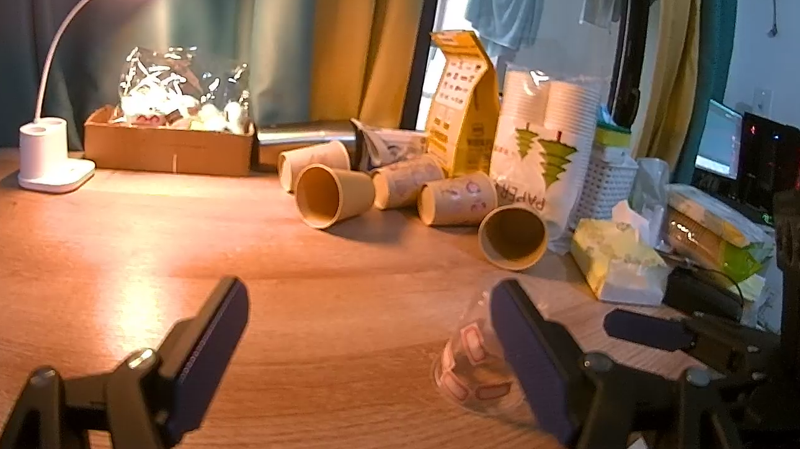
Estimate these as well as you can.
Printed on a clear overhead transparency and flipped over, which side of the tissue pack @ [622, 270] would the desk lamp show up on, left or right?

Right

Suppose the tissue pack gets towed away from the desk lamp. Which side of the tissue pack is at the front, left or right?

Right

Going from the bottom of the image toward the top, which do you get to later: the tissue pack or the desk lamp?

The desk lamp

